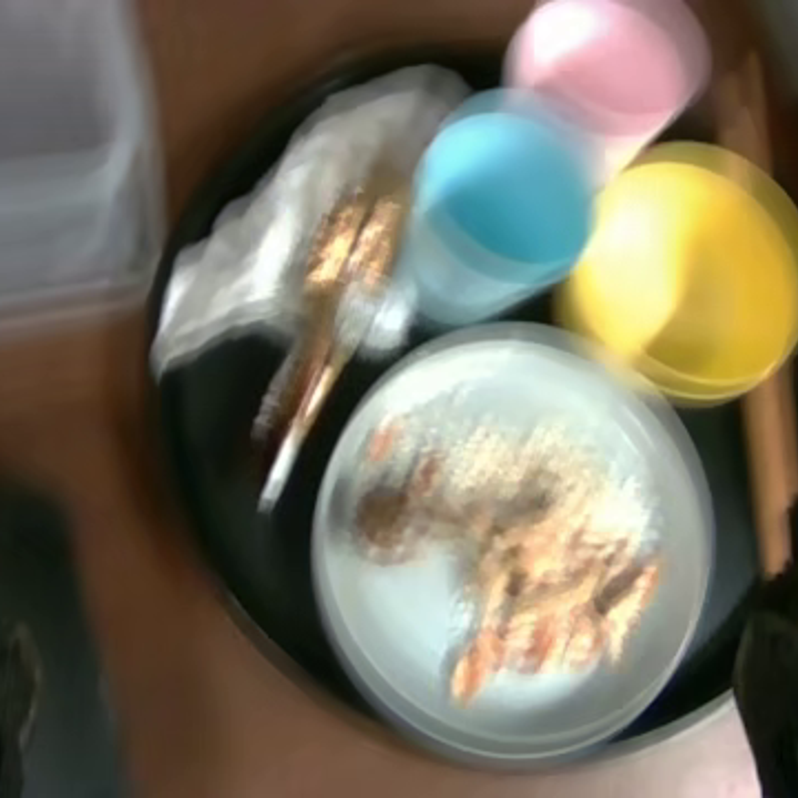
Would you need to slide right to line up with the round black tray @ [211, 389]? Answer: No.
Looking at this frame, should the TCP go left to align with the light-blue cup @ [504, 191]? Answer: No.
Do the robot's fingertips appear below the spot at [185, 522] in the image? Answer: Yes.
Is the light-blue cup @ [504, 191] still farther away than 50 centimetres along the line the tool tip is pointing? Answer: No.
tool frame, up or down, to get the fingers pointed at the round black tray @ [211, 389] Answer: Down.
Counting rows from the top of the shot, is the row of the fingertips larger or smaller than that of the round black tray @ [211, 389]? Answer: Larger.
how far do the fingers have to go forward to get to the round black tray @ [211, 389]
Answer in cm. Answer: Approximately 22.9 centimetres.
